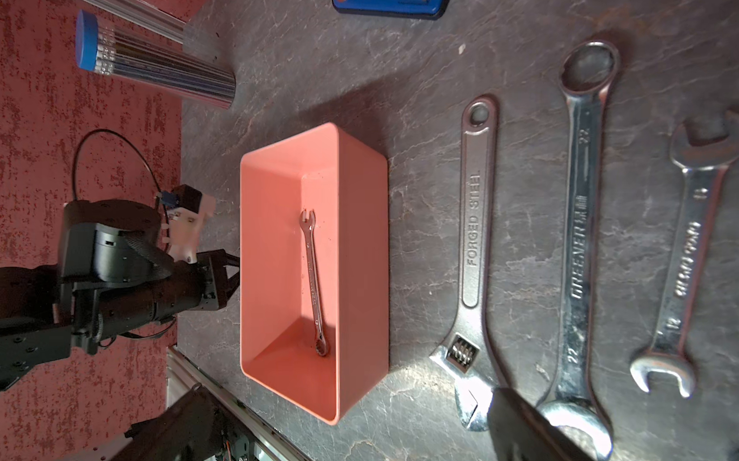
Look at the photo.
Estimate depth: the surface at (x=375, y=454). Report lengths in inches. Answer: 12.6 inches
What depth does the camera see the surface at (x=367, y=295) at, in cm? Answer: 27.5 centimetres
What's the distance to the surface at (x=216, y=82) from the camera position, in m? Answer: 0.494 metres
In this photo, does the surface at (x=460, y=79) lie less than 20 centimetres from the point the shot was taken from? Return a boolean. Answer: False
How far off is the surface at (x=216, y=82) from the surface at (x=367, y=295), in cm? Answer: 44.5 centimetres
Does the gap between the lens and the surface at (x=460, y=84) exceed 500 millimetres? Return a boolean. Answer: False
